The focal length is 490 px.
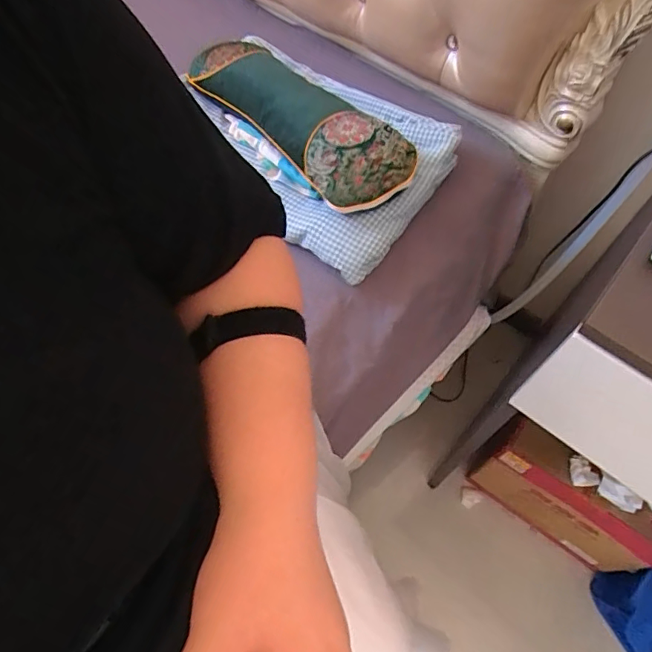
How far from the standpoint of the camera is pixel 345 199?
0.63 m

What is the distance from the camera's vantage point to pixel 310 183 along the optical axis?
67.7 cm

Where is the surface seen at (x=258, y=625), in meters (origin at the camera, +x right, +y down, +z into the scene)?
(-0.028, 0.123, 0.201)

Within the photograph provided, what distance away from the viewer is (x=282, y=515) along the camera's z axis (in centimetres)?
22.9

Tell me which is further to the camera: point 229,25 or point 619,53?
point 229,25

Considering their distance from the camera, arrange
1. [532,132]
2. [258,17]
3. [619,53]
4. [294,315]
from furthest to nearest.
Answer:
[258,17]
[532,132]
[619,53]
[294,315]

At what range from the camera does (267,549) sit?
219 mm

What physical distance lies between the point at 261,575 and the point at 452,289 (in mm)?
605

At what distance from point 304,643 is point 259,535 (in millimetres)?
47

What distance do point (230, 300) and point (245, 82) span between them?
52.9cm

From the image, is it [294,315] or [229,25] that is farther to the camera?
[229,25]

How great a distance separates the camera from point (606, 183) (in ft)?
3.46

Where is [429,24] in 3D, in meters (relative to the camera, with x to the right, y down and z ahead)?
(0.147, -0.428, 0.696)

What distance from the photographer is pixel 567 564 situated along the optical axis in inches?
41.77

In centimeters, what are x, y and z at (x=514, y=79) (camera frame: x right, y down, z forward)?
(26.8, -35.0, 69.7)

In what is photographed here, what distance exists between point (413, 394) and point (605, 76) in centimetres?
53.0

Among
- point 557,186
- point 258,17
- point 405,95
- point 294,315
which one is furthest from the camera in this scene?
point 557,186

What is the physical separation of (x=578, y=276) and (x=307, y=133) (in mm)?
713

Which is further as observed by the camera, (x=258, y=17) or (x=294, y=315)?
(x=258, y=17)

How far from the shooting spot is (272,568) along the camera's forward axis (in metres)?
0.21

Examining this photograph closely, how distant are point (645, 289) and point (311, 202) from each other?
0.41 meters

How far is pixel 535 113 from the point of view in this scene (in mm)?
757

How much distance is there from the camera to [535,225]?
1.23 meters
